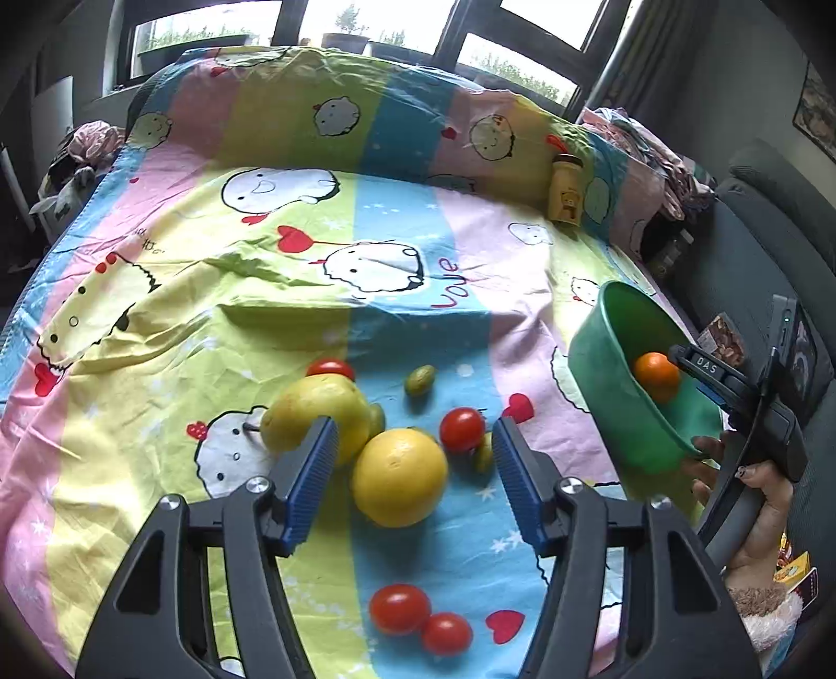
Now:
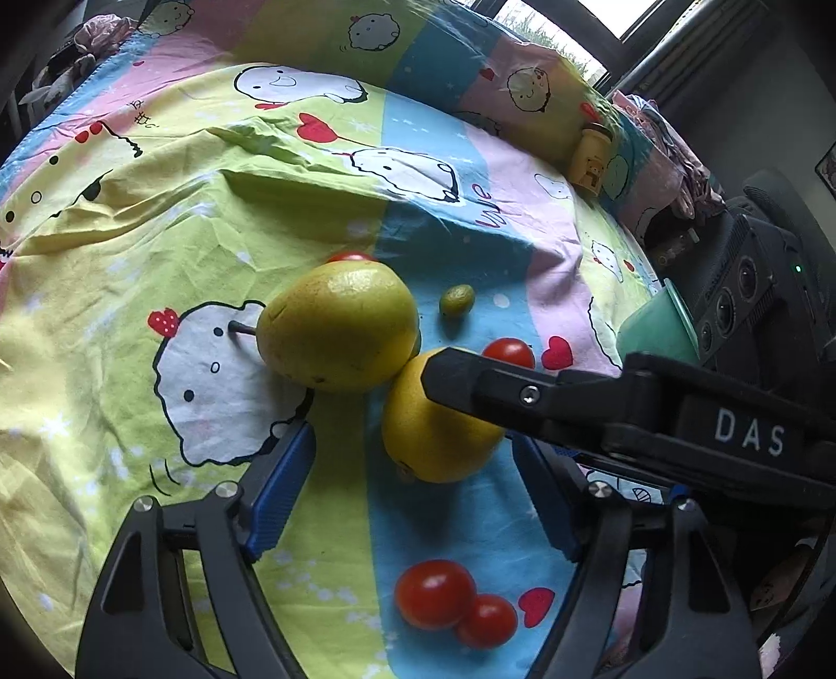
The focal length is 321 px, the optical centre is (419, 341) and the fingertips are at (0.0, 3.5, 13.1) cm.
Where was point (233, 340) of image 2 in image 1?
[247, 436]
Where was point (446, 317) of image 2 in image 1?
[411, 396]
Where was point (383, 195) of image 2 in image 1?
[346, 304]
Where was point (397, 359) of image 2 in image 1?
[355, 444]
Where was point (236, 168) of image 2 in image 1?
[229, 301]
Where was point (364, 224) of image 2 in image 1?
[335, 331]
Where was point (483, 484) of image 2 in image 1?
[446, 527]
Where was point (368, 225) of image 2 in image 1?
[338, 331]
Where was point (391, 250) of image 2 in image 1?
[360, 348]
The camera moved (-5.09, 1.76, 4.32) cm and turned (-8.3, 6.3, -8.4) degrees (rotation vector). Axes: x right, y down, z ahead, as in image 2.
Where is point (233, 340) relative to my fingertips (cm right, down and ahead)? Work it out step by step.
In image 1: (247, 436)
Lens distortion: too large to triangulate
Estimated depth ≈ 12.0 cm
Right of the camera ≈ -7.9 cm
Down from the camera ≈ 0.0 cm
Offset = (right, down, depth) − fingertips = (-7.9, 0.0, 12.0) − (0.0, 3.5, 13.1) = (-7.9, -3.5, -1.1) cm
Between the fingers? no
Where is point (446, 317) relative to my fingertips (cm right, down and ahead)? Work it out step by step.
In image 1: (411, 396)
Lens distortion: small
With the camera's turn undone = (411, 396) rotated by (8.3, -6.3, 8.4) degrees = (371, 345)
Disparity in x = 371 − 446 = -75 px
Pixels from centre = 371 − 419 = -48 px
Depth = (focal length × move right − pixels from centre × move ahead) / disparity = (321 × (-5.09) − (-48) × 4.32) / (-75) = (-1633.89 − (-207.36)) / (-75) = -1426.53 / (-75) = 19.0 cm
Right of the camera = (x − centre x) × depth / focal length = (446 − 419) × 19.0 / 321 = 1.6 cm
Down from the camera = (y − centre y) × depth / focal length = (317 − 341) × 19.0 / 321 = -1.4 cm
Offset = (right, down, depth) − fingertips = (1.6, -1.4, 19.0) − (0.0, 3.5, 13.1) = (1.6, -4.9, 5.9) cm
Between the fingers? no
